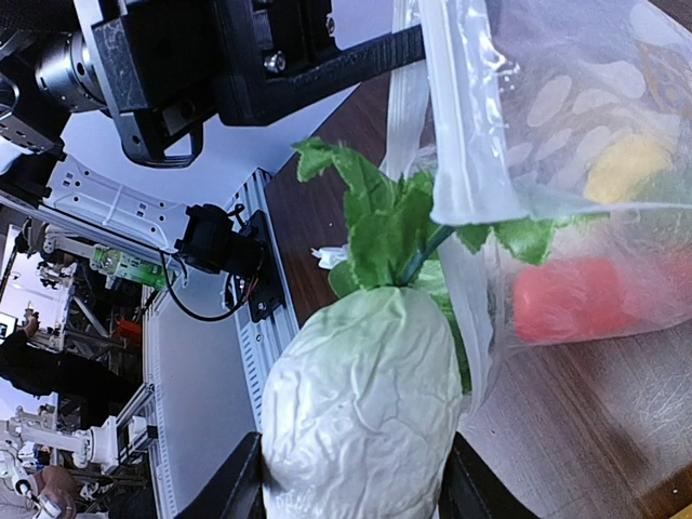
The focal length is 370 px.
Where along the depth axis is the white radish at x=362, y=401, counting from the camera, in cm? 7.2 cm.
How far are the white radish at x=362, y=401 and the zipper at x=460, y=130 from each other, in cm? 6.1 cm.
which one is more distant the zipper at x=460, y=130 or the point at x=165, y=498 The point at x=165, y=498.
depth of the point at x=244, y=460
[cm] 7.7 cm.
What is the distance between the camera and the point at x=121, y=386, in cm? 281.4 cm.
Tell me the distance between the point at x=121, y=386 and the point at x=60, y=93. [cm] 358.9 cm.
